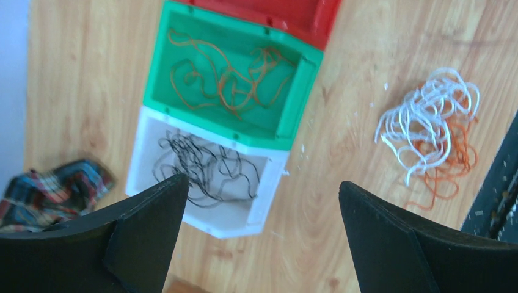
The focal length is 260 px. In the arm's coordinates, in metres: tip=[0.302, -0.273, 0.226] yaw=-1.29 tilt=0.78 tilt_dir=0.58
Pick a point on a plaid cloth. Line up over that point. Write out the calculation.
Plaid cloth: at (49, 198)
Spot straight below the gripper: (308, 143)
Gap right in the picture ≈ -0.402 m
Gap up in the picture ≈ -0.104 m
Picture right, in the arm's axes = (cos(yaw), sin(yaw)) = (cos(-1.29), sin(-1.29)) = (0.277, -0.961)
Picture up, in the arm's axes = (-sin(yaw), cos(yaw)) = (0.961, 0.277)
Move = gap right · picture right + gap up · picture up = -0.402 · (0.277, -0.961) + (-0.104) · (0.961, 0.277) = (-0.211, 0.358) m
New position = tip + move = (0.302, -0.273) + (-0.211, 0.358) = (0.091, 0.085) m
Distance to move = √((-0.211)² + 0.358²) = 0.416 m
Lined up before moving (within 0.02 m)? 0.416 ≥ 0.02, so no
